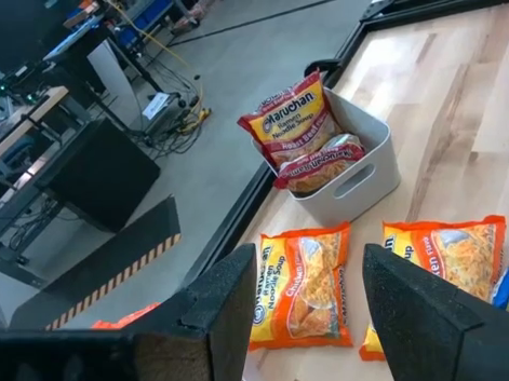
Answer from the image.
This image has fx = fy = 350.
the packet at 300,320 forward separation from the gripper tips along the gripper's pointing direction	20 cm
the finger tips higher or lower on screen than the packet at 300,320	higher
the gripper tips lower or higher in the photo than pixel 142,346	higher
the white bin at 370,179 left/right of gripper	right
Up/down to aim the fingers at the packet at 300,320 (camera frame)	down
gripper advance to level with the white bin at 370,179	30 cm
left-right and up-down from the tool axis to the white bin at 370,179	right: 10 cm, down: 6 cm
